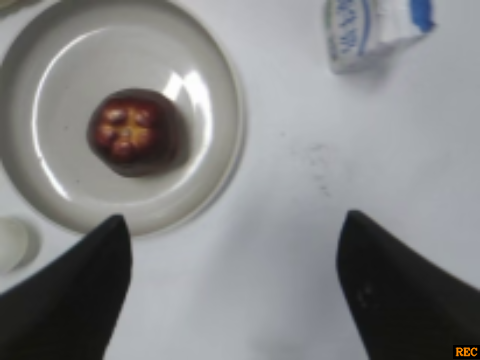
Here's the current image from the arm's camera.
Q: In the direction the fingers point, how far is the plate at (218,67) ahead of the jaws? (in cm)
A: 19.1 cm.
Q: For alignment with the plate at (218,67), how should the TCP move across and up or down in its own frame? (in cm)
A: Left 1.1 cm / up 2.5 cm.
